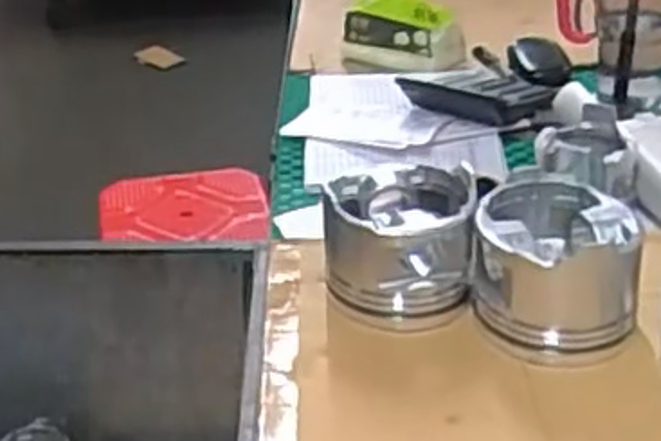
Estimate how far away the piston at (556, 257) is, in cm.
70.7
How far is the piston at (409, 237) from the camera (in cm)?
75.7
